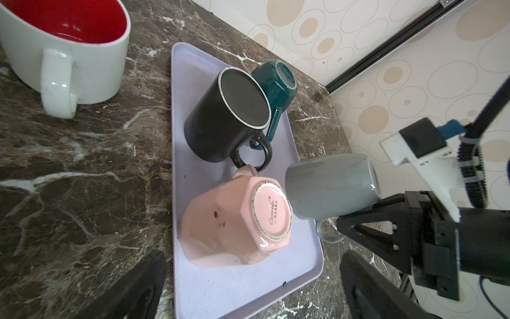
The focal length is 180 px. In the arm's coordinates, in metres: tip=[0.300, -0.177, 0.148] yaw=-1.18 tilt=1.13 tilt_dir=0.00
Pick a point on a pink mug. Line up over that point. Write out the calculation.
Pink mug: at (234, 221)
Spot straight below the gripper: (168, 267)
Offset right in the image ≈ 0.013 m
Offset up in the image ≈ 0.028 m
Image right, in the arm's axes = (cos(yaw), sin(yaw)) = (cos(-1.18), sin(-1.18)) = (0.381, -0.925)
Image up, in the arm's axes = (-sin(yaw), cos(yaw)) = (0.925, 0.381)
Move = offset right × image right + offset up × image up = 0.013 × (0.381, -0.925) + 0.028 × (0.925, 0.381) = (0.031, -0.001) m
New position = tip + move = (0.300, -0.177) + (0.031, -0.001) = (0.331, -0.178) m
Length of the move = √(0.031² + (-0.001)²) = 0.031 m
Lined up to begin with (within 0.02 m)? 0.031 ≥ 0.02, so no
